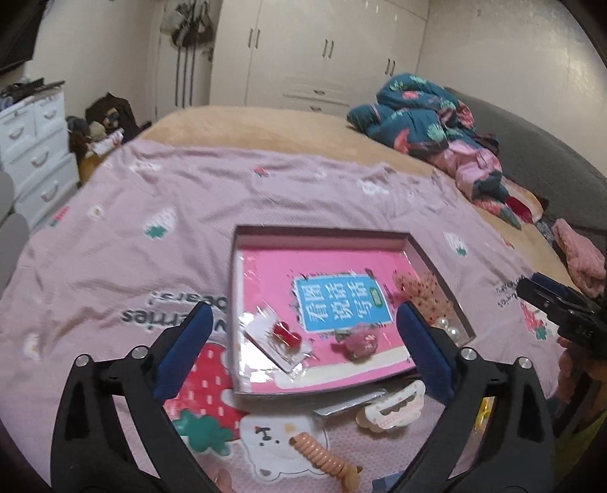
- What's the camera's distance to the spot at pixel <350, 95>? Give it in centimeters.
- around 230.3cm
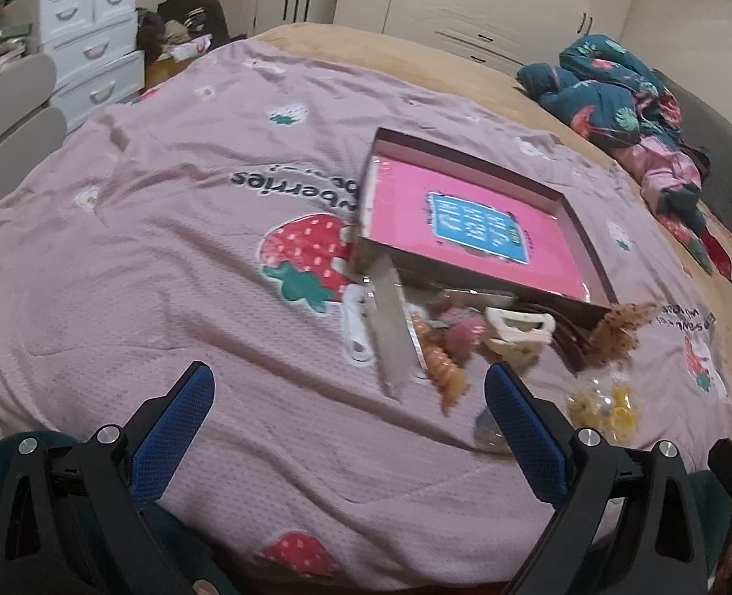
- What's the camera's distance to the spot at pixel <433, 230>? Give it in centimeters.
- around 34.0cm
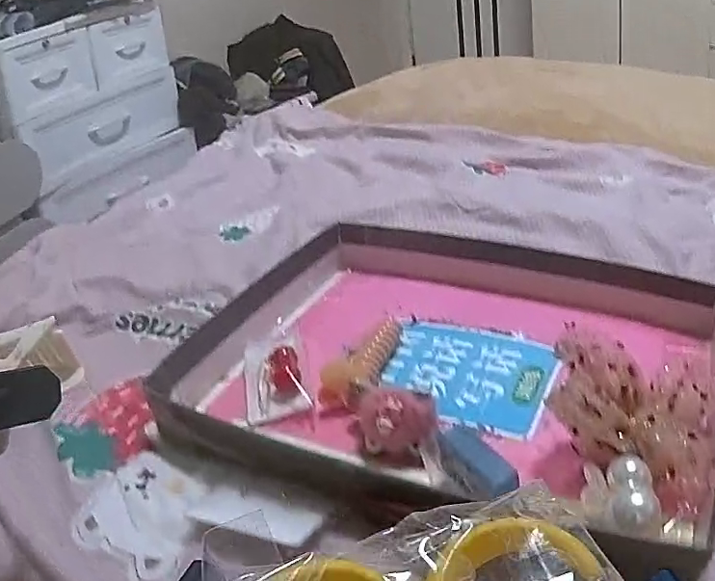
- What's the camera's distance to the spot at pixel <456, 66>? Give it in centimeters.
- around 151.1cm
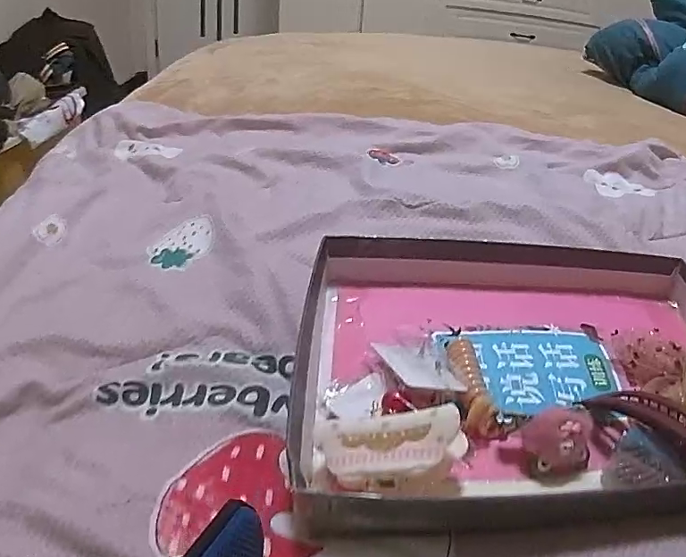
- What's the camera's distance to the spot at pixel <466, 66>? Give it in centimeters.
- around 122.6cm
